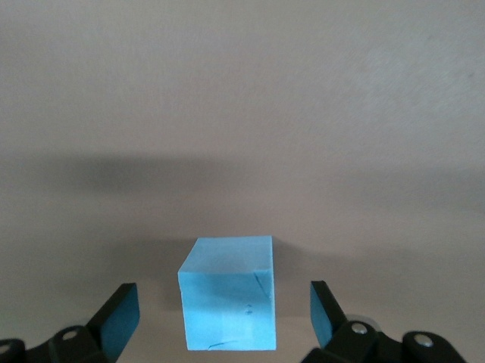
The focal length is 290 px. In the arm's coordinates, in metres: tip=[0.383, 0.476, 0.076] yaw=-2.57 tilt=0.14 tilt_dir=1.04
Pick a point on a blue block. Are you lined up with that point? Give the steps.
Blue block: pixel (226, 277)
Going straight down, the gripper lands at: (230, 271)
Error right in the picture: about -0.002 m
Error up in the picture: about -0.003 m
Picture right, in the arm's axes = (cos(yaw), sin(yaw)) = (cos(-2.57), sin(-2.57)) = (-0.841, -0.541)
Picture up, in the arm's axes = (-sin(yaw), cos(yaw)) = (0.541, -0.841)
Move = error right * picture right + error up * picture up = -0.002 * (-0.841, -0.541) + (-0.003) * (0.541, -0.841) = (0.000, 0.004) m
New position = tip + move = (0.383, 0.476) + (0.000, 0.004) = (0.383, 0.480) m
Length of the move = sqrt(0.000^2 + 0.004^2) = 0.004 m
Lined up (within 0.02 m)? 0.004 < 0.02, so yes
